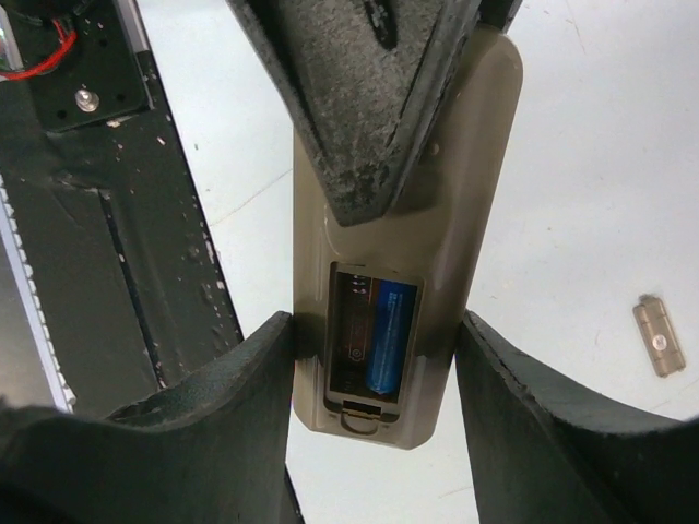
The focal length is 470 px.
1. Note to self: check how much farther the spot at (42, 63) is from the camera than the spot at (406, 225). [millimeters] Roughly is fine. Tell me briefly.
217 mm.
2. What's the depth of the spot at (509, 294) in this frame? [millimeters] Roughly is fine. Tell me briefly.
Depth: 339 mm.
3. delta depth the spot at (123, 239) vs the spot at (497, 362)? [millimeters] Roughly is fine. Tell me briefly.
Around 236 mm, I think.
